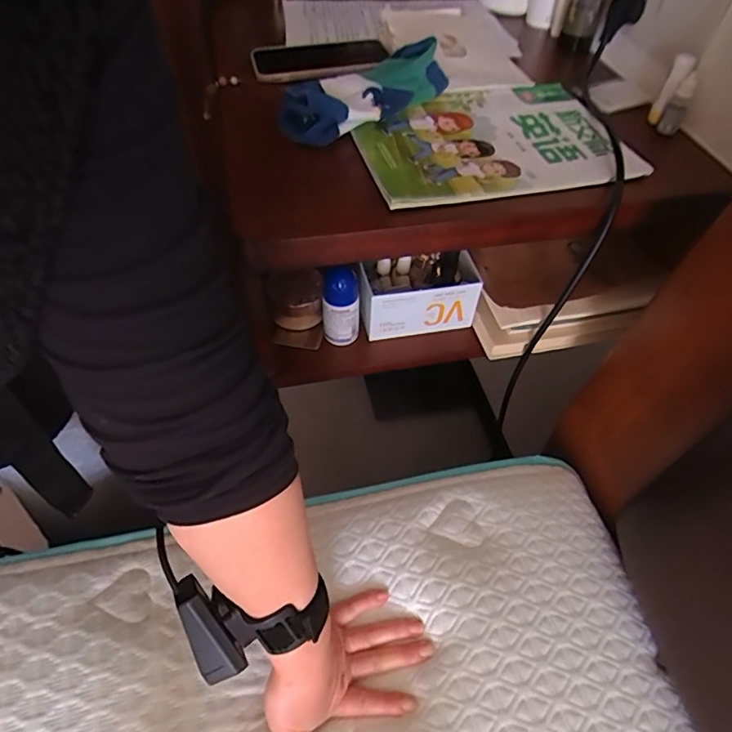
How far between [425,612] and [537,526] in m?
0.132

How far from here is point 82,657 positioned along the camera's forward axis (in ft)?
1.371

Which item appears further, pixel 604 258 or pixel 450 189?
pixel 604 258

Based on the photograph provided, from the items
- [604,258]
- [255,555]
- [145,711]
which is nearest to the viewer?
[255,555]

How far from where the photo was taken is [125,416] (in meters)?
0.243

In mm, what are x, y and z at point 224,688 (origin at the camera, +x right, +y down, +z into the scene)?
(-112, 254, 413)

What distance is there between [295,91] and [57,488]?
413 millimetres

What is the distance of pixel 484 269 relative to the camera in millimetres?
613

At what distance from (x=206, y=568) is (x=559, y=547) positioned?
0.320m

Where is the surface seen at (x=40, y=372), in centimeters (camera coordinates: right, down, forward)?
(-24.3, 0.5, 39.2)

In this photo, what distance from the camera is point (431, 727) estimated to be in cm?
39.9

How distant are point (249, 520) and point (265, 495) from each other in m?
0.017

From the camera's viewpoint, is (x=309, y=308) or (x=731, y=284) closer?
(x=731, y=284)

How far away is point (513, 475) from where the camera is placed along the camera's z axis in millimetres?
551

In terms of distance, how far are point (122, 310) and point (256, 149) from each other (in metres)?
0.342

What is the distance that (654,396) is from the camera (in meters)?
0.458

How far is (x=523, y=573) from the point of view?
46.6cm

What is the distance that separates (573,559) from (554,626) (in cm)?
6.3

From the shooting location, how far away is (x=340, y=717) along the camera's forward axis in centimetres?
41.7

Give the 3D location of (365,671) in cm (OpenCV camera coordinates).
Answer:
(0.0, 25.4, 43.5)

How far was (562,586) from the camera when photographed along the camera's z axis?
1.507 feet

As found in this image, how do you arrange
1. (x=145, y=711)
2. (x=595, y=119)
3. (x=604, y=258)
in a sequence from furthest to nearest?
(x=604, y=258) → (x=595, y=119) → (x=145, y=711)

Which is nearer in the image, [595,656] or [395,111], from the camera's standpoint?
[595,656]
